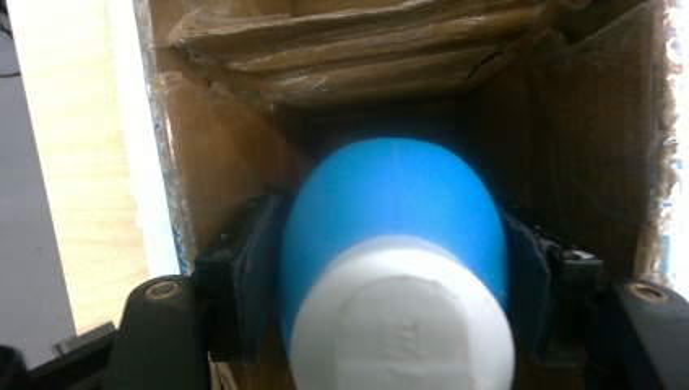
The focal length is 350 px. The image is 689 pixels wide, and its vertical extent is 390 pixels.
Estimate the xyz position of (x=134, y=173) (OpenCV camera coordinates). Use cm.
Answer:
(-15.7, -1.7, 26.2)

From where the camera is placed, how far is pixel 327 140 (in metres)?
0.233

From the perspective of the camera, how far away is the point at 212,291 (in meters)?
0.068

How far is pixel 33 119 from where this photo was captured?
274mm

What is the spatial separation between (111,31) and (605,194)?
0.313m

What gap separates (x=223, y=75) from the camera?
10.3cm

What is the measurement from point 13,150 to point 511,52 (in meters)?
1.290

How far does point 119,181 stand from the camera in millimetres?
269

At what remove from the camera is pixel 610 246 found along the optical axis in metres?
0.070

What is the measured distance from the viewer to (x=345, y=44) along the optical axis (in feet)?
0.318

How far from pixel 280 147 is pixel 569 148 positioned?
0.103 meters

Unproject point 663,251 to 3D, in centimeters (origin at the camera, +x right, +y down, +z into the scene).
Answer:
(6.5, 1.1, 7.1)

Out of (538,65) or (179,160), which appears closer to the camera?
(179,160)

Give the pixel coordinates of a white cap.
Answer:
[395,268]

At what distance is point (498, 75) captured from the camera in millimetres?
144

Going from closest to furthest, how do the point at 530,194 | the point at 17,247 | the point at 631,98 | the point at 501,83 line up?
1. the point at 631,98
2. the point at 530,194
3. the point at 501,83
4. the point at 17,247

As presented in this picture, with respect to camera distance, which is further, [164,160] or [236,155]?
[236,155]

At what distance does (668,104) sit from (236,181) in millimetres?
92
